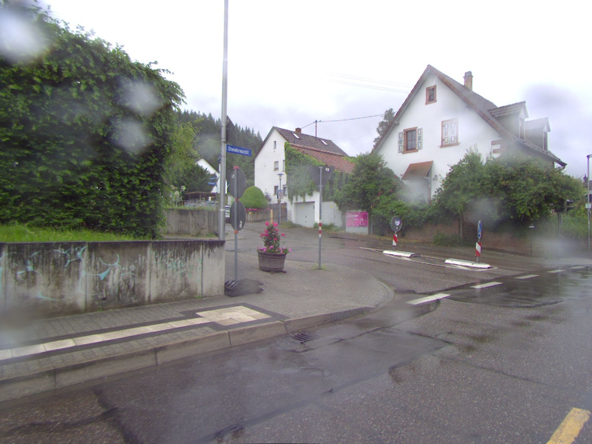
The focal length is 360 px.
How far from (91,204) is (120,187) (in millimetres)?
1171

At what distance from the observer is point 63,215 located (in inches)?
281

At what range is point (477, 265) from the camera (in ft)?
45.5

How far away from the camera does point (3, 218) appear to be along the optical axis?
6688 millimetres

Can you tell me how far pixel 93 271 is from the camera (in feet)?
18.7

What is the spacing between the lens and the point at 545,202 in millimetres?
18254

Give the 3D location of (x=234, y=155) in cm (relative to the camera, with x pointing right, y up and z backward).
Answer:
(-131, 136, -774)

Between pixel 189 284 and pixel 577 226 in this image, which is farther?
pixel 577 226

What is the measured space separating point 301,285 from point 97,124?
5.35 m

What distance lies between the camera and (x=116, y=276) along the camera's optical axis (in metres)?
5.88

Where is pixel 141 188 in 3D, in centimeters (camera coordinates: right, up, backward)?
(-353, 73, -823)

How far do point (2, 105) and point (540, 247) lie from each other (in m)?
22.1

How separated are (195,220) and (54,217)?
11.4 meters

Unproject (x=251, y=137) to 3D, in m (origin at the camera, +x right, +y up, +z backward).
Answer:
(-0.95, 1.72, -7.75)

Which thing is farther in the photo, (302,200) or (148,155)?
(302,200)

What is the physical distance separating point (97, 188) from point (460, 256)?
12.5 meters

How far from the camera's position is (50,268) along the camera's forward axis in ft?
17.2

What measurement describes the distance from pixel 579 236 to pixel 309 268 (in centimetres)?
2496

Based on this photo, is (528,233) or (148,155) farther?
(528,233)

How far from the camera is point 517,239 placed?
64.7ft

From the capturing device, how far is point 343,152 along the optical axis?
1823 inches

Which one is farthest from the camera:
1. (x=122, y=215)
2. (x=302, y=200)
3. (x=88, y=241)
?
(x=302, y=200)

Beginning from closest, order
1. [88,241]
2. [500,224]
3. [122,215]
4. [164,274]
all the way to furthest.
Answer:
[88,241]
[164,274]
[122,215]
[500,224]
